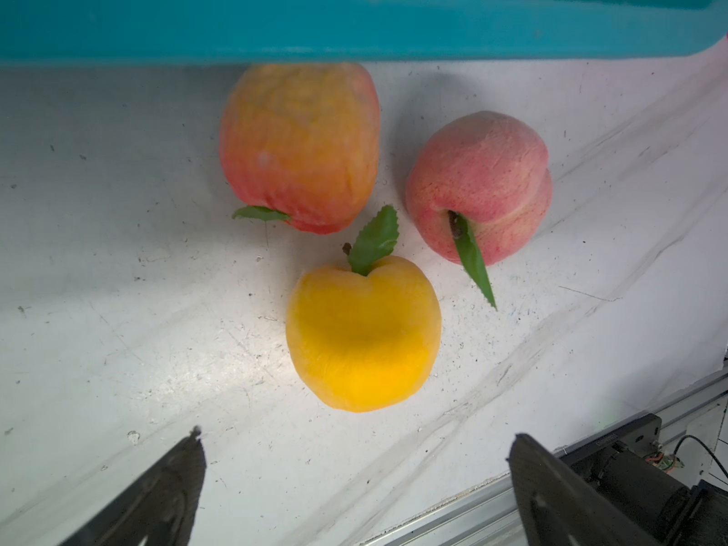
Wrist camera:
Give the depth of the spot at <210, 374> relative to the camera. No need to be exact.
0.17 m
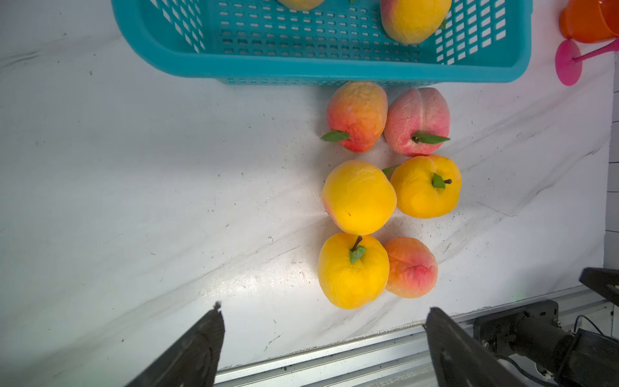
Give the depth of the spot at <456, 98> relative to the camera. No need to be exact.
0.32 m
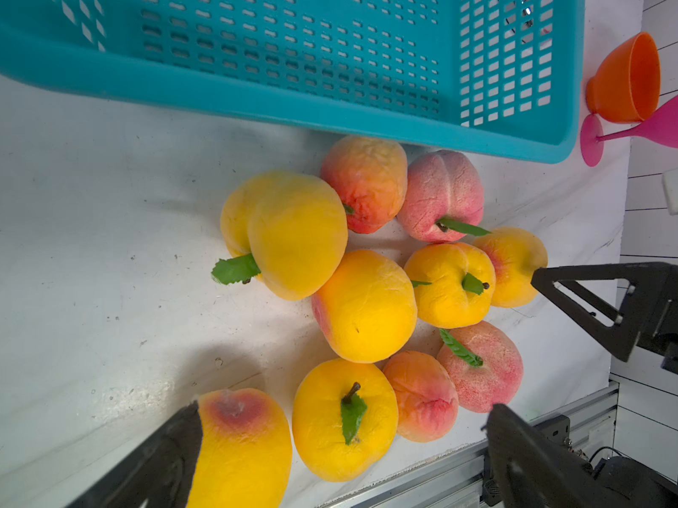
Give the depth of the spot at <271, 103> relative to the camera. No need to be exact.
0.12 m
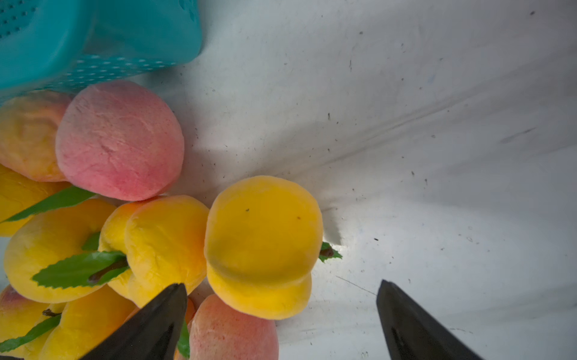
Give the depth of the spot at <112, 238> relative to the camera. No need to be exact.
0.13 m
